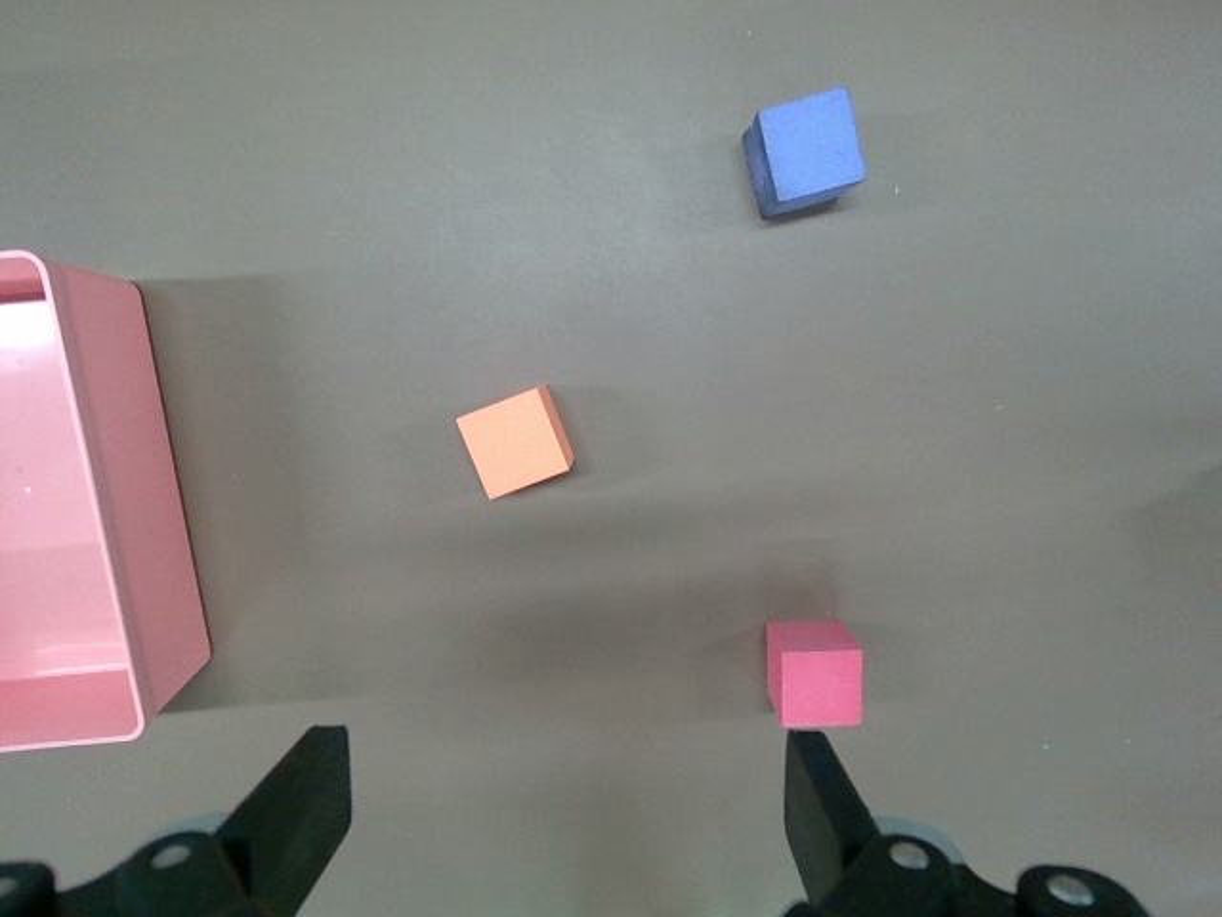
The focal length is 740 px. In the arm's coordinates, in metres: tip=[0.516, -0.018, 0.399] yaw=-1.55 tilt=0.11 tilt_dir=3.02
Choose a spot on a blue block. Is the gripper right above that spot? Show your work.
Blue block: pixel (804, 153)
Going straight down, the gripper lands at: (611, 446)
Offset right in the image ~ 0.129 m
Offset up in the image ~ 0.196 m
Image right, in the arm's axes = (cos(yaw), sin(yaw)) = (cos(-1.55), sin(-1.55)) = (0.021, -1.000)
Image up, in the arm's axes = (-sin(yaw), cos(yaw)) = (1.000, 0.021)
Move = offset right * image right + offset up * image up = 0.129 * (0.021, -1.000) + 0.196 * (1.000, 0.021) = (0.199, -0.125) m
Target = tip + move = (0.516, -0.018) + (0.199, -0.125) = (0.715, -0.143) m
Distance to move = sqrt(0.199**2 + (-0.125)**2) = 0.235 m
Lined up (within 0.02 m)? 0.235 >= 0.02, so no
